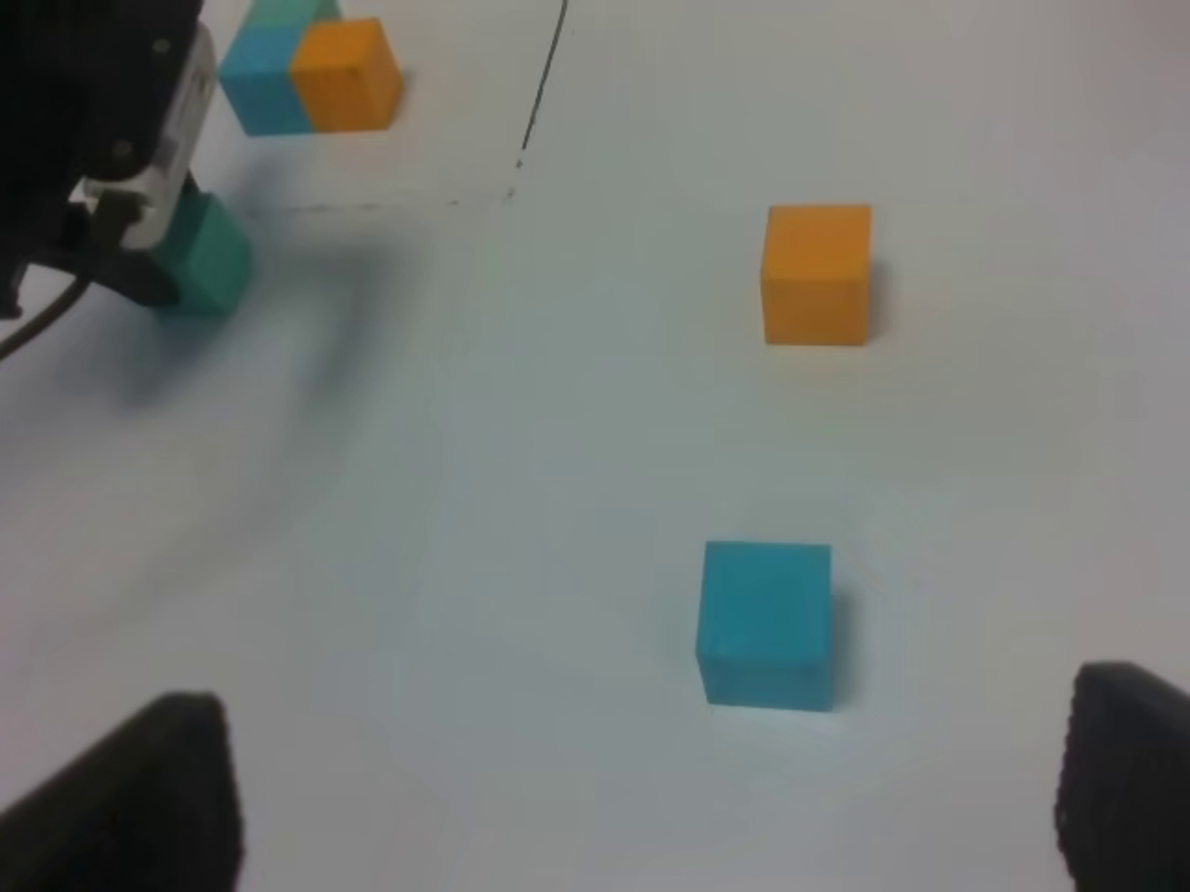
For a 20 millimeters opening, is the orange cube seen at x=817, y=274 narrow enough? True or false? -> False
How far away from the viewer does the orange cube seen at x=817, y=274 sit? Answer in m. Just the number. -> 0.43
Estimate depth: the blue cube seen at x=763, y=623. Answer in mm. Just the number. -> 353
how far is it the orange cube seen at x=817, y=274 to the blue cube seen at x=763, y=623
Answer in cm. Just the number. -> 15
